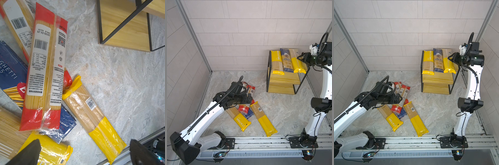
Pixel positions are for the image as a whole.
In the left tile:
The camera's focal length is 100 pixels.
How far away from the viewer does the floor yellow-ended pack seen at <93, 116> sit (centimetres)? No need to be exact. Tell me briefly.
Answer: Along the camera's viewing axis, the floor yellow-ended pack seen at <93, 116> is 32 centimetres out.
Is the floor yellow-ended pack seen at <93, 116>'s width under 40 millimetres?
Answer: Nope
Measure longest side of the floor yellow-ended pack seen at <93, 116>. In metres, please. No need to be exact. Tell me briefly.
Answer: The real-world length of the floor yellow-ended pack seen at <93, 116> comes to approximately 0.28 metres.
